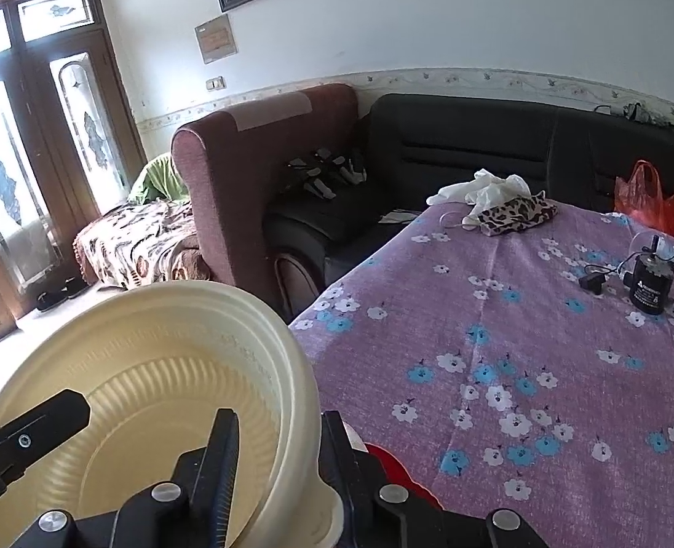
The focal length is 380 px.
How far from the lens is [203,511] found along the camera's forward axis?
66 millimetres

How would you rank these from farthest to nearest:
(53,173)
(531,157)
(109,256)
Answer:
(53,173)
(109,256)
(531,157)

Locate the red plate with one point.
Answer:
[401, 473]

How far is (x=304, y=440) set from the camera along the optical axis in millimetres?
91

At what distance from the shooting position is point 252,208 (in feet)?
4.48

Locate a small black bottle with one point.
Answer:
[652,279]

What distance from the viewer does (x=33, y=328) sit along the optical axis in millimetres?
1912

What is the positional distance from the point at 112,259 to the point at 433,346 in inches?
81.70

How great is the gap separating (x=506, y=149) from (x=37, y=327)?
283.7 centimetres

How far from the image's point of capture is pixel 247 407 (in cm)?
14.1

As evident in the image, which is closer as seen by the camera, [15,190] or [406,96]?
[406,96]

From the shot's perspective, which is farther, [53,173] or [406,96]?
[53,173]

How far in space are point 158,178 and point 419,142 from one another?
1732mm

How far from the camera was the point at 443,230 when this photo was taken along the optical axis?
1.811 ft

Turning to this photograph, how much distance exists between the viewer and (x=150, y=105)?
2651 millimetres

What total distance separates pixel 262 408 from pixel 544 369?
284 mm

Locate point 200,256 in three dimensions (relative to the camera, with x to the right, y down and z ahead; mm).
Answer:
(-553, -80, 1469)

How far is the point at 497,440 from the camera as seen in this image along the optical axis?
254 millimetres

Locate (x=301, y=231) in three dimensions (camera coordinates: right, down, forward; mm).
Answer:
(-128, -154, 1359)
